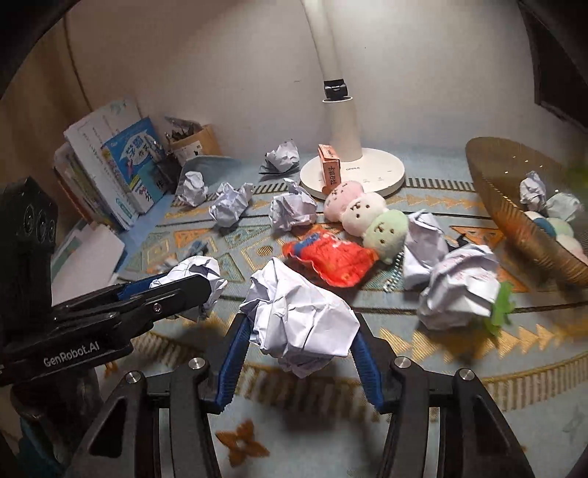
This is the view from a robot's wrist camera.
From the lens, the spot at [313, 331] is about 3.6 in away.
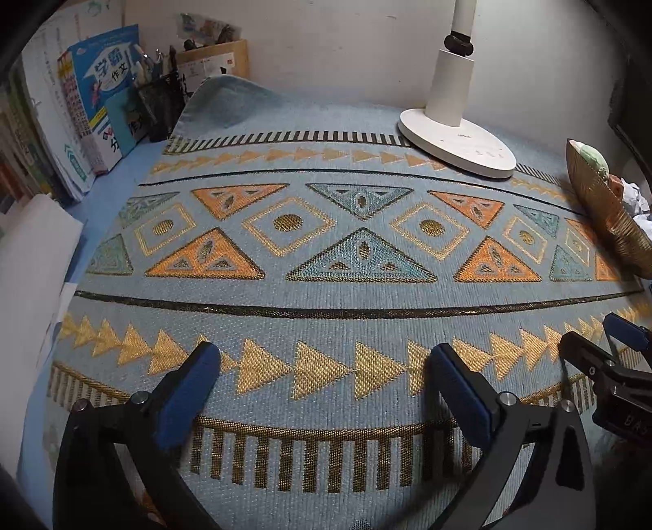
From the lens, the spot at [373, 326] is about 4.8 in away.
